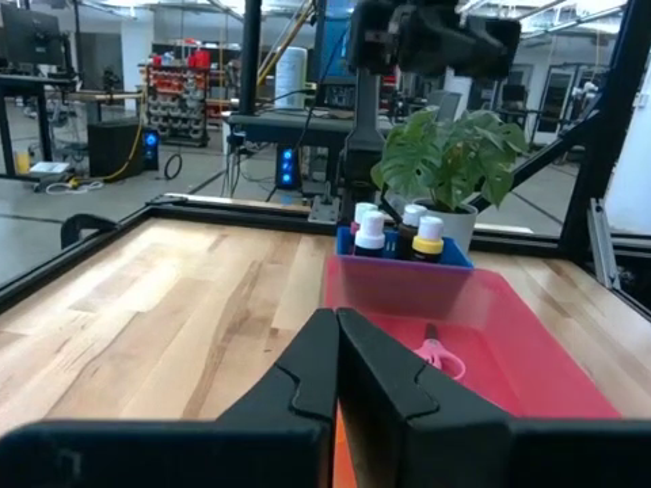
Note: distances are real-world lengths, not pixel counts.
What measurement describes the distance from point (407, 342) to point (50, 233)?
10.555 feet

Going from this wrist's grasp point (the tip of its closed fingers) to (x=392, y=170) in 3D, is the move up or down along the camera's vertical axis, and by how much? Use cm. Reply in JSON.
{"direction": "up", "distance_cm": 12.1}

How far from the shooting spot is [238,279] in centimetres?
55.7

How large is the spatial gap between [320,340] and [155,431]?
5.3 centimetres

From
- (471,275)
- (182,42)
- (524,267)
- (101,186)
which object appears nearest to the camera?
(471,275)

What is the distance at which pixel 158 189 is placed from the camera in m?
4.244

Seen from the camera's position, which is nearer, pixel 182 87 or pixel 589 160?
pixel 589 160

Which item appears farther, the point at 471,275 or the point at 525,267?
the point at 525,267

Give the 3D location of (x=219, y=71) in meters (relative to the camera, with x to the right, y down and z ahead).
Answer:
(-1.229, -1.988, 4.985)

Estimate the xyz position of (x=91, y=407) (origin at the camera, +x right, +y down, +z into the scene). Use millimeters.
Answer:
(-178, 124, 319)

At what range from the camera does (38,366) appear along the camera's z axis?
0.355 meters

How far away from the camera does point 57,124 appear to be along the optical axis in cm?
473.2

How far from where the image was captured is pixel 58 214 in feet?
10.816

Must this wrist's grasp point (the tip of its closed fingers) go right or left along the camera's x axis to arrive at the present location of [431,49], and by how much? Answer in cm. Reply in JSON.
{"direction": "right", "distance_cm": 9.8}

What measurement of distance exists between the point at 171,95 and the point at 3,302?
16.461ft

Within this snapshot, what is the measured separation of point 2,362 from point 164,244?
0.316 metres

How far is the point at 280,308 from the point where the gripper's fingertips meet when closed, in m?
0.395

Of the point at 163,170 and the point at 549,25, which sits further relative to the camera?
the point at 163,170

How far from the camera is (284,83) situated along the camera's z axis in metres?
1.431

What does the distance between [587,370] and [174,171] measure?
194.04 inches

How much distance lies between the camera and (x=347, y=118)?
4.410ft

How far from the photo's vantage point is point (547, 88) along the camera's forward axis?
4407 mm

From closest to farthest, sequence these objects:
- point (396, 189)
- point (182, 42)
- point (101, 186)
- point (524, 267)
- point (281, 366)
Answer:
point (281, 366) → point (396, 189) → point (524, 267) → point (101, 186) → point (182, 42)

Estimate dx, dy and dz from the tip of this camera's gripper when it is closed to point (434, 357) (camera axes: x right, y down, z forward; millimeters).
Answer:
(98, 85, 303)

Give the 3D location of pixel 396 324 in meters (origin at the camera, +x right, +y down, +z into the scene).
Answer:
(0.077, 0.089, 0.490)

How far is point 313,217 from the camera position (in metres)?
0.786

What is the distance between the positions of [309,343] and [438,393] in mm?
27
